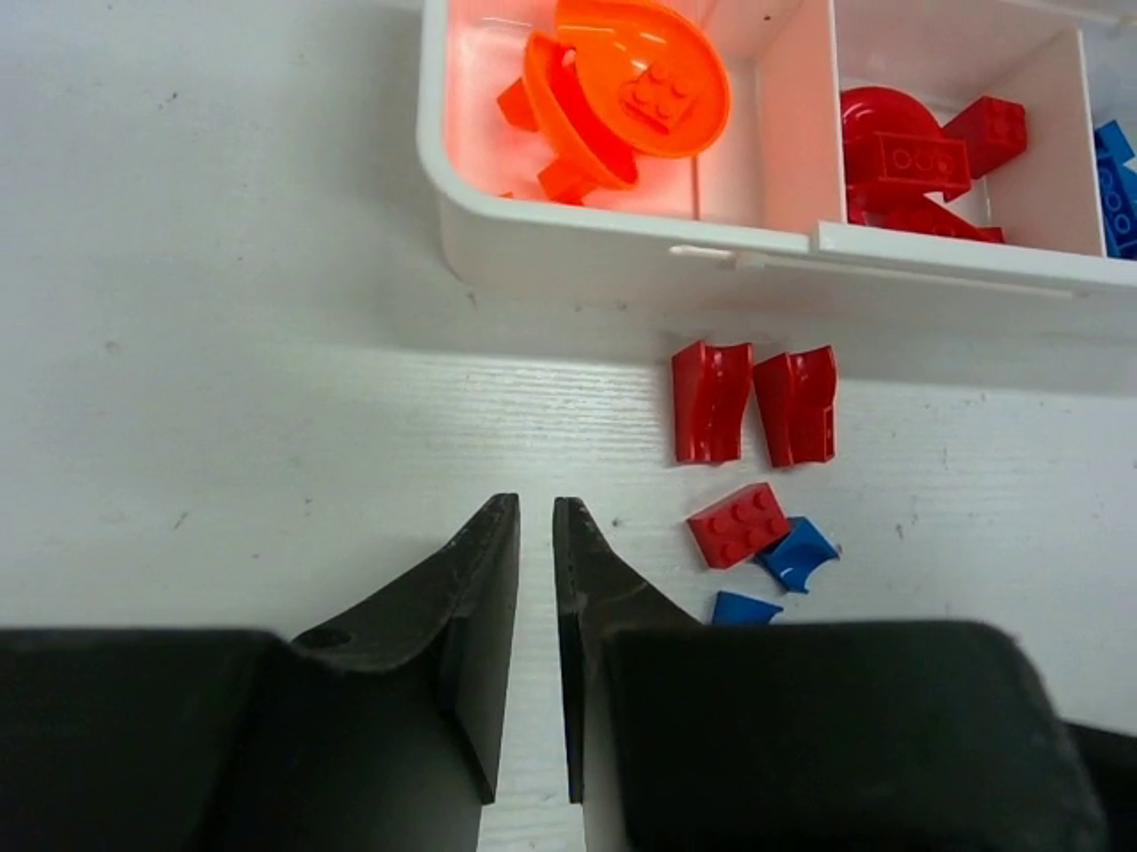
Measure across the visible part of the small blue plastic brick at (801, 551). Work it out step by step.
Physical size ≈ 1.7 cm
Edge pixels: (778, 577), (819, 532)
Apparent size = √((819 − 778)² + (577 − 532)²) = 61 px
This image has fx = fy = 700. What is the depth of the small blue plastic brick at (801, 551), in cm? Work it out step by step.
Distance = focal length × physical size / apparent size = 700 × 1.7 / 61 = 19.5 cm
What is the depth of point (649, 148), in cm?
18.5
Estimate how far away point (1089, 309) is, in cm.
19.8
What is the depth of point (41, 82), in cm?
17.1
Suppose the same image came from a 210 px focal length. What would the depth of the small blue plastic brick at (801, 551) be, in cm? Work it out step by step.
Distance = focal length × physical size / apparent size = 210 × 1.7 / 61 = 5.9 cm
